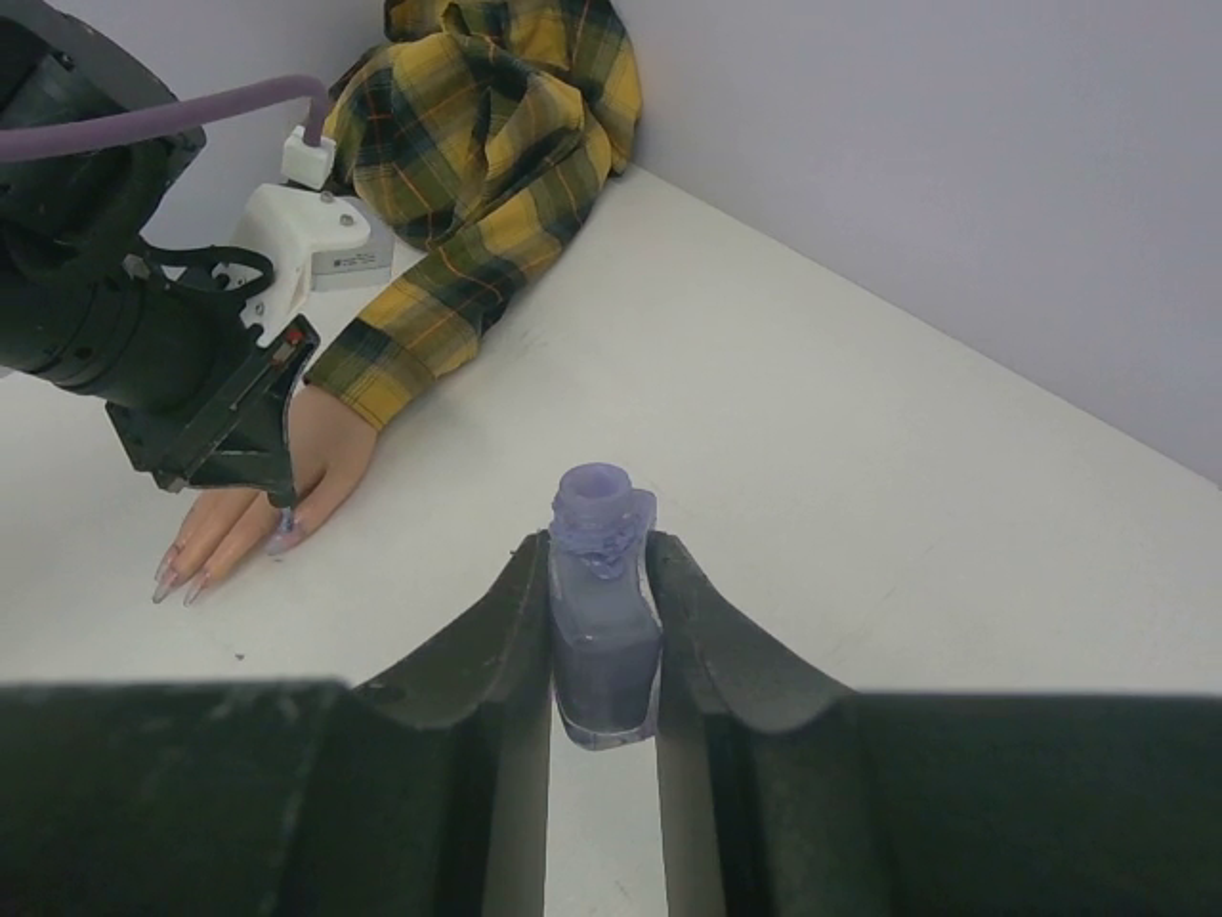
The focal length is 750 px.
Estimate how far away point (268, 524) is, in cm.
46.6
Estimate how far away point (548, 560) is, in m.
0.125
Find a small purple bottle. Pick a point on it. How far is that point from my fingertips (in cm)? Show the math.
Where the fingertips would meet: at (606, 556), depth ≈ 14.9 cm
Small purple bottle: at (604, 612), depth ≈ 11.5 cm
Ahead = object depth - fingertip depth = 11.5 - 14.9 = -3.4 cm
Right of the fingertips ≈ 0.0 cm
Down from the fingertips ≈ 0.5 cm
Straight-line distance = sqrt(ahead^2 + right^2 + down^2) = sqrt((-3.4)^2 + 0.0^2 + 0.5^2) = 3.4 cm
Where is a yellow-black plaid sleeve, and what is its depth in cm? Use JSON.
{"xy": [482, 128], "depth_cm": 62.4}
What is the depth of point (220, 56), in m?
0.628
